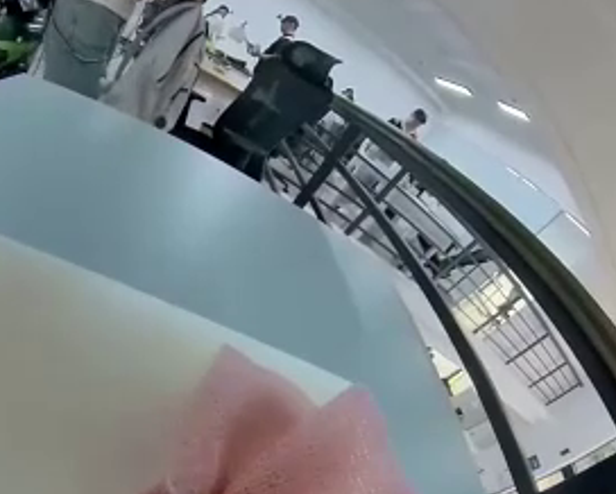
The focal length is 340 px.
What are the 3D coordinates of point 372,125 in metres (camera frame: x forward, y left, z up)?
(1.341, -0.245, 0.445)

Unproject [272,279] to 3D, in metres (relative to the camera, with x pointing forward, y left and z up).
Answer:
(0.412, 0.041, -0.038)

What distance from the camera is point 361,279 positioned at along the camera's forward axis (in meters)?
0.631

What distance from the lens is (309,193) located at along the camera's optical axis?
1.630 meters

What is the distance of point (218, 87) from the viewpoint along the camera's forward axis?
193.9 centimetres

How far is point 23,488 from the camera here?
3.63 inches

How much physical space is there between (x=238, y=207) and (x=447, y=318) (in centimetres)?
49.4

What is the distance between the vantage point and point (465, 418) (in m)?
7.247

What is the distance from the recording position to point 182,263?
1.043 ft

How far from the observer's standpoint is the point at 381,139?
50.49 inches

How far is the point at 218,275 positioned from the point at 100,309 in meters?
0.146

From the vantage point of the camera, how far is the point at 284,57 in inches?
71.15

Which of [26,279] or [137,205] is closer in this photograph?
[26,279]

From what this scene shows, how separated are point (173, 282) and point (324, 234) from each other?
1.450ft

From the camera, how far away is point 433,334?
4359mm

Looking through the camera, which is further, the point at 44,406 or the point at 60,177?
the point at 60,177

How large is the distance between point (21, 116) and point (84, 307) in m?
0.333

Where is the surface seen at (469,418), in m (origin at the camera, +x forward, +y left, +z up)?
(7.181, -3.864, -3.527)

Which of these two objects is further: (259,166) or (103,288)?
(259,166)

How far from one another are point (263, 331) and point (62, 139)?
342 millimetres

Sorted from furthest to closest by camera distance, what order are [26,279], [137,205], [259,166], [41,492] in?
[259,166]
[137,205]
[26,279]
[41,492]

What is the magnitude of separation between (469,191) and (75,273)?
83.7 cm

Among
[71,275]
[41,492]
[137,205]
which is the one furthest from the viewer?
[137,205]
